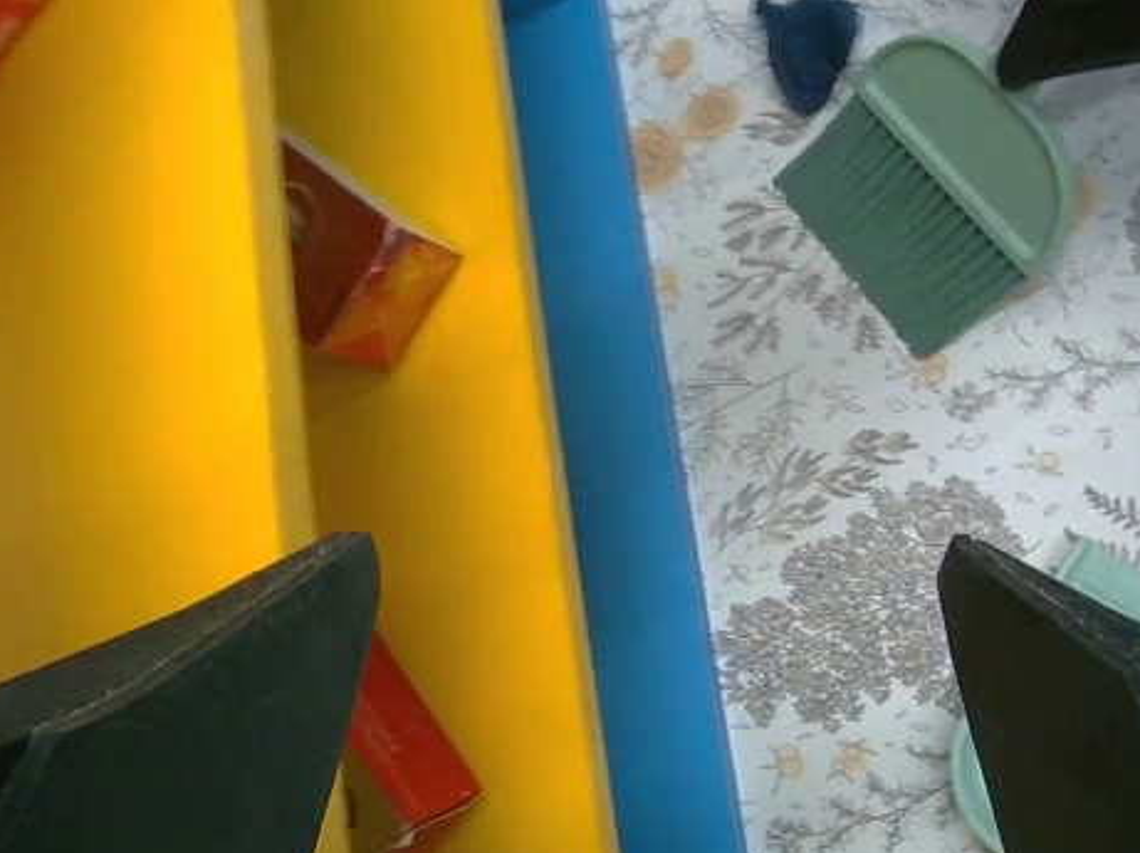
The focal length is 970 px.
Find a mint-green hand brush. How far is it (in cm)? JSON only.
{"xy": [935, 186], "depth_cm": 42.1}
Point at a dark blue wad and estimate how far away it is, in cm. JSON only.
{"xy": [807, 38], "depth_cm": 46.9}
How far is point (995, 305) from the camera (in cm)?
42.8
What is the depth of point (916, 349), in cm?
44.7
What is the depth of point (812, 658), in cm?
45.1
